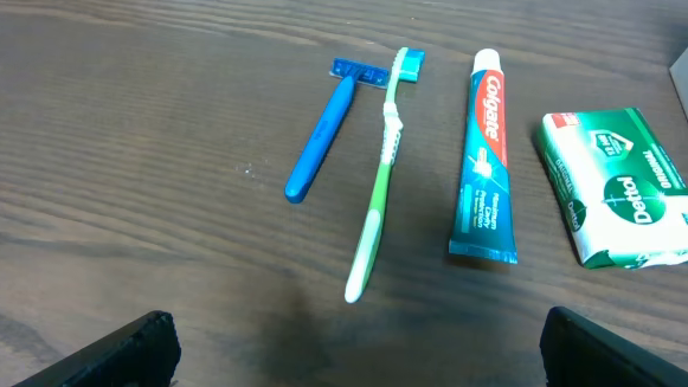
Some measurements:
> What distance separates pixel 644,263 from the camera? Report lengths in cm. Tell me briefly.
Close to 18.2 cm.
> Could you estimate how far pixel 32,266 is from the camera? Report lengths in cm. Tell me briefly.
Roughly 21.1 cm.
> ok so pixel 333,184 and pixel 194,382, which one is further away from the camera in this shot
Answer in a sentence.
Pixel 333,184 lies farther out.
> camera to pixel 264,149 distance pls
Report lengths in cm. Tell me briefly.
Roughly 24.5 cm.
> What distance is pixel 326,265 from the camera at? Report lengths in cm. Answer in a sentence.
That's 20.2 cm.
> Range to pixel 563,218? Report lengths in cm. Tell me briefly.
Close to 20.9 cm.
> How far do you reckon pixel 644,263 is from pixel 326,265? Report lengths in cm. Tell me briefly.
Somewhere around 15.6 cm.
